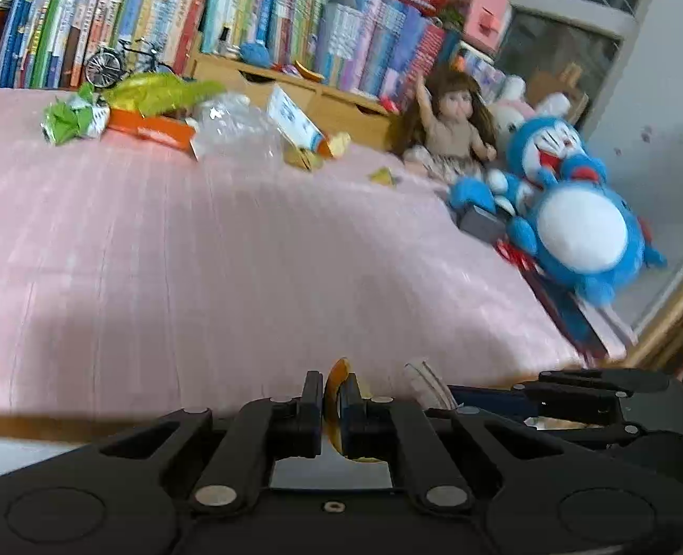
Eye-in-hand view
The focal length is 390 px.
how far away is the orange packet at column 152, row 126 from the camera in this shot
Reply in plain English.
15.0in or so.
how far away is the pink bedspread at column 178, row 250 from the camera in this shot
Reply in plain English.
10.5in or so.
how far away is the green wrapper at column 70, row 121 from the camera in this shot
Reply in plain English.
12.5in or so.
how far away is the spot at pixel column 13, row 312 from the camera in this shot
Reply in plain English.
6.4in or so.
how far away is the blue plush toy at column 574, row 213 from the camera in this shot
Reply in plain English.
20.4in or so.
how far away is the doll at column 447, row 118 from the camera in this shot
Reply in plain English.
28.4in or so.
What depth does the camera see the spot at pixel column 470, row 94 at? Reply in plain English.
Around 27.2in.
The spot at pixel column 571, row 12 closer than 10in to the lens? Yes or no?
no
